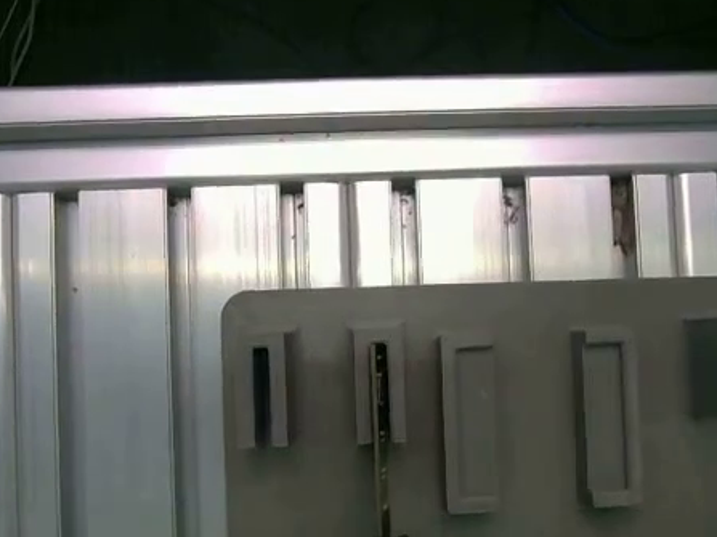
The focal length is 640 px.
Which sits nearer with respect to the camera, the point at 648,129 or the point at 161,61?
the point at 648,129

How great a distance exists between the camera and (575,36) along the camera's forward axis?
111.9cm

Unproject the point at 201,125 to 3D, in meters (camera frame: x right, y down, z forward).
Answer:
(-0.056, -0.051, 0.232)

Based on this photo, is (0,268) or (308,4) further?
(308,4)

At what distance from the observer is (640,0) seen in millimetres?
1128

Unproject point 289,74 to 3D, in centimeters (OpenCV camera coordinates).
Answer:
(-11.6, -32.6, 110.2)

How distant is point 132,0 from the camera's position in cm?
111.1

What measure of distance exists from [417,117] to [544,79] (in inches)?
1.91

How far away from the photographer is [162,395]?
220 mm

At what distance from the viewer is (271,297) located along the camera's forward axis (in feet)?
0.714

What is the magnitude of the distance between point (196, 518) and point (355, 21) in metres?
1.031

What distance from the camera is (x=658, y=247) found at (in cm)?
23.0

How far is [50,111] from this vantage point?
22.9 centimetres

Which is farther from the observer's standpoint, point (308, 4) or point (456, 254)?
point (308, 4)

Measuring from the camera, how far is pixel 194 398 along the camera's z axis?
220 mm

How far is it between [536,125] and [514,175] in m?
0.022

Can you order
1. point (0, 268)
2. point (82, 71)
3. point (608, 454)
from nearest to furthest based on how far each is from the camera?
point (608, 454)
point (0, 268)
point (82, 71)

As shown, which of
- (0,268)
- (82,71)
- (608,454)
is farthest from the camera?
(82,71)

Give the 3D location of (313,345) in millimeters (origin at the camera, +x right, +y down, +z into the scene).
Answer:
(-15, 26, 215)

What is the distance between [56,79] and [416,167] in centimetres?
104.7

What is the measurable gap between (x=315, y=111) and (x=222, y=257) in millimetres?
62

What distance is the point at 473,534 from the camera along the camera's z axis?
0.682 ft

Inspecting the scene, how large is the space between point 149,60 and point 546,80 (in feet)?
3.282
